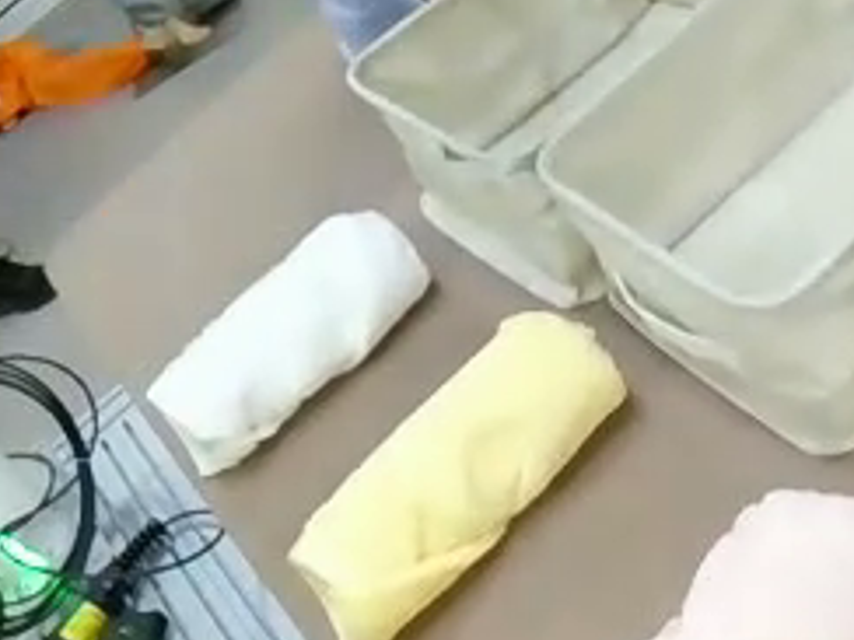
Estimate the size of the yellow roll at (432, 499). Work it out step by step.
Physical size ~ 21.5 cm
Endpoints: (327, 605), (594, 337)
Apparent size = sqrt((594 - 327)**2 + (605 - 337)**2) = 378 px
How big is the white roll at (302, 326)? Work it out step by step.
Physical size ~ 20.8 cm
Endpoints: (180, 435), (405, 235)
Apparent size = sqrt((405 - 180)**2 + (435 - 235)**2) = 301 px
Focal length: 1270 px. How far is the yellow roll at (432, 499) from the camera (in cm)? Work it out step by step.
Depth = focal length * physical size / apparent size = 1270 * 21.5 / 378 = 72.2 cm
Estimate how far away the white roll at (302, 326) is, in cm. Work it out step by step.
Depth = focal length * physical size / apparent size = 1270 * 20.8 / 301 = 87.8 cm
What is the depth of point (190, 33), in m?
3.602
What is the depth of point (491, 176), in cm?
78.7
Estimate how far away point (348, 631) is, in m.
0.696
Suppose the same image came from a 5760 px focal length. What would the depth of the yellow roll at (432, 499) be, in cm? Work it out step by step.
Depth = focal length * physical size / apparent size = 5760 * 21.5 / 378 = 327.6 cm
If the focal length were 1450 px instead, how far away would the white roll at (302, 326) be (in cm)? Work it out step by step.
Depth = focal length * physical size / apparent size = 1450 * 20.8 / 301 = 100.2 cm
